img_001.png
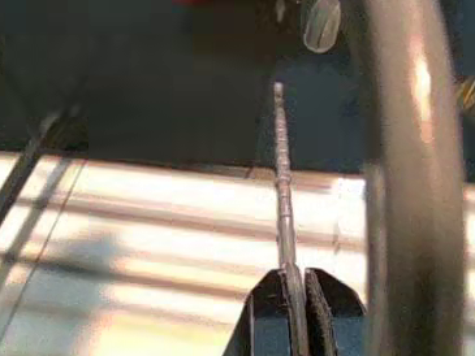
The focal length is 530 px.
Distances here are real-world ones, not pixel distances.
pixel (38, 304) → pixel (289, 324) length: 37 inches
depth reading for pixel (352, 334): 3 inches
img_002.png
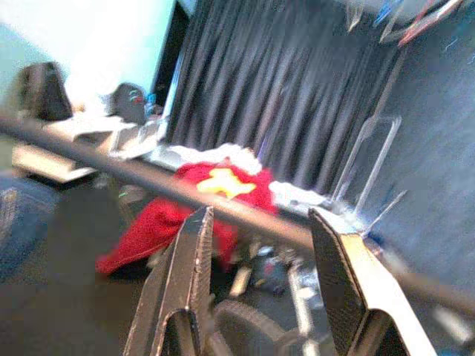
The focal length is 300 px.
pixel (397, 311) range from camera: 3 inches
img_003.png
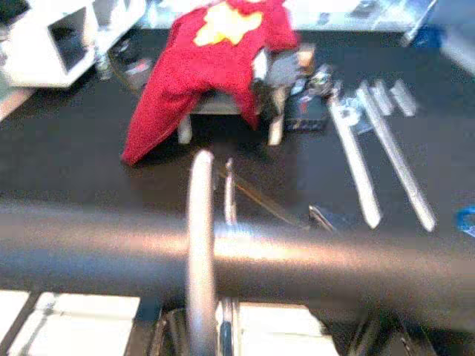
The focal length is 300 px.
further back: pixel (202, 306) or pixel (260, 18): Pixel (260, 18)
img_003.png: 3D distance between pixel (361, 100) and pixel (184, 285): 75 inches
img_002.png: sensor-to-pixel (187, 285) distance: 3 inches
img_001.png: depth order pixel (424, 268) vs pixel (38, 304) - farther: Pixel (38, 304)
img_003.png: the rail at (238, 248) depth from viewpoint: 3 inches
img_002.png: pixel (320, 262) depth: 4 inches
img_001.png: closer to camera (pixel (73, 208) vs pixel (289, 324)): Pixel (289, 324)
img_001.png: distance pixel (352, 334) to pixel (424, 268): 1 inch
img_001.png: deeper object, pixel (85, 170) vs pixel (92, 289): Pixel (85, 170)
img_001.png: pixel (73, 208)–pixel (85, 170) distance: 4 inches
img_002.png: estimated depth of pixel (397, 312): 3 inches
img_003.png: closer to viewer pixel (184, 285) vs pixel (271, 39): Pixel (184, 285)
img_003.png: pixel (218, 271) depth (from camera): 3 inches
